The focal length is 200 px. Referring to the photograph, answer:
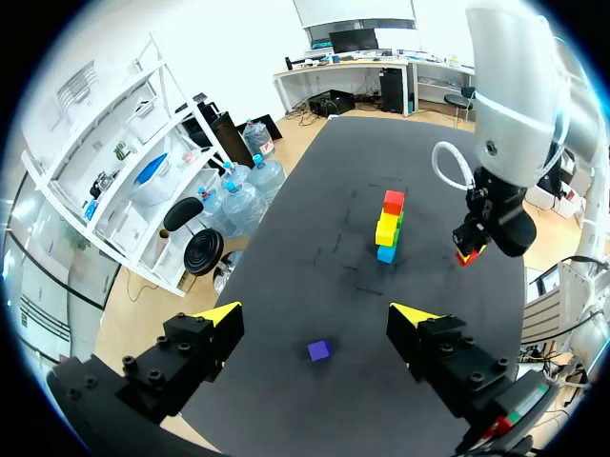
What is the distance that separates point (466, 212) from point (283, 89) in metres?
2.746

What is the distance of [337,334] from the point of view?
325 mm

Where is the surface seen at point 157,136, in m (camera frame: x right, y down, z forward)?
(-0.992, -0.611, 0.873)

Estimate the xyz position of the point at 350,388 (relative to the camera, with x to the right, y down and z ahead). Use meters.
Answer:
(0.062, 0.267, 0.262)

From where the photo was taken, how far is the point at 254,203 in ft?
4.017

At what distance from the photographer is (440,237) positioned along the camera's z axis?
0.370m

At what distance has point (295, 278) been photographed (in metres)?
0.408

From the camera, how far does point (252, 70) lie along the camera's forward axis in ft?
5.791

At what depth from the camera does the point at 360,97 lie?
7.846 ft

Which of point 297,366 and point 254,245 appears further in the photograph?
point 254,245

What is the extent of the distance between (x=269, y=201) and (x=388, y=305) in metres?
1.168

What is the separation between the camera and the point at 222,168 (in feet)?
5.259

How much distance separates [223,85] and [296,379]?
245.9 cm

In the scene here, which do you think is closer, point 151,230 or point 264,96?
point 151,230

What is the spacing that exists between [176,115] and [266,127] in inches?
42.54

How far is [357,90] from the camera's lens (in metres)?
2.493

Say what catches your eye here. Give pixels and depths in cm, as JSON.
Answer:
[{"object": "purple cube", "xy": [319, 350], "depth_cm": 29.0}, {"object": "top red cube", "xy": [393, 202], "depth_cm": 30.8}, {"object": "yellow cube", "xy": [385, 231], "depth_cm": 31.5}, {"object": "blue cube", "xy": [386, 254], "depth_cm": 35.6}]

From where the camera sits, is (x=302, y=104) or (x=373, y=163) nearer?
(x=373, y=163)
